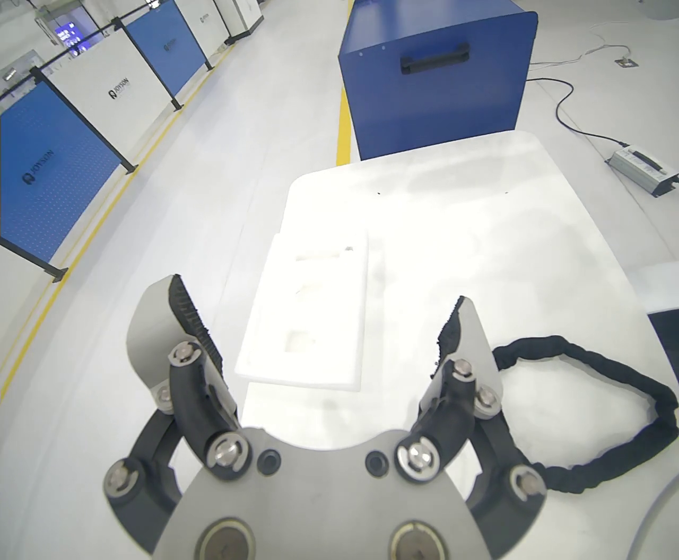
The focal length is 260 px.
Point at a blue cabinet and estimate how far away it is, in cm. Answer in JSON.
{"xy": [435, 79], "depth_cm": 54.8}
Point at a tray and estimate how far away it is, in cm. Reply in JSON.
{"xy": [276, 366], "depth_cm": 39.9}
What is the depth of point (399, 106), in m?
0.61
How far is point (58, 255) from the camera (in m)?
2.19
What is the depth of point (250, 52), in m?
3.99
